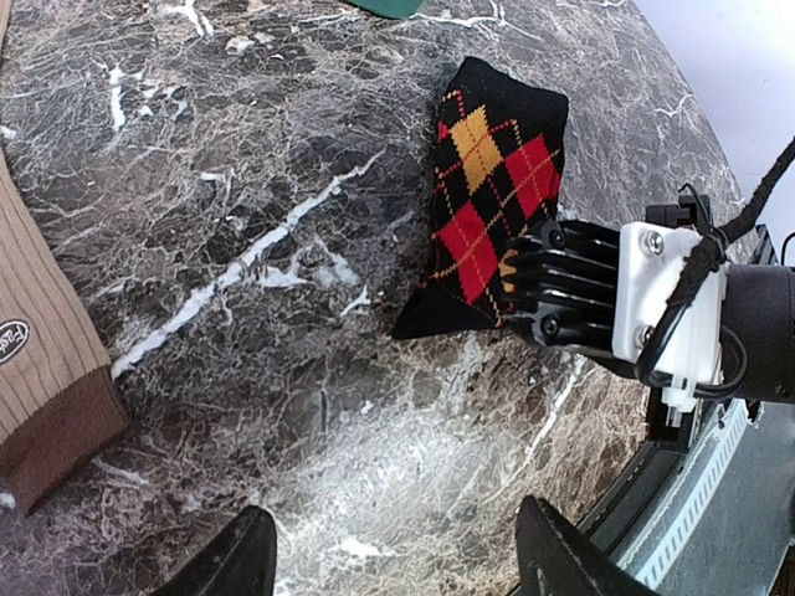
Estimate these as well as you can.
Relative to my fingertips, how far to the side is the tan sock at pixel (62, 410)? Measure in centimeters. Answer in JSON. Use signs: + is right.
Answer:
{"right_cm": -12.4}
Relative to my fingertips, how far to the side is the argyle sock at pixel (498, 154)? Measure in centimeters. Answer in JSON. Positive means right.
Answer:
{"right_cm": 6.0}
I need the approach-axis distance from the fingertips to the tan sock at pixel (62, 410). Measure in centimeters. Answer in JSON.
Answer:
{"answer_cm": 3.4}
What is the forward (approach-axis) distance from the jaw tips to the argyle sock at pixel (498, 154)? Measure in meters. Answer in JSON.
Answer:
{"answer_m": 0.181}
